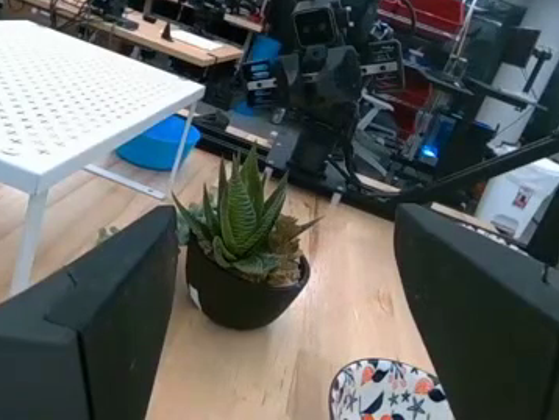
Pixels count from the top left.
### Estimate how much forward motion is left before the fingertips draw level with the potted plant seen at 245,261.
21 cm

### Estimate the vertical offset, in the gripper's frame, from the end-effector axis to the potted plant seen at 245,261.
15 cm down

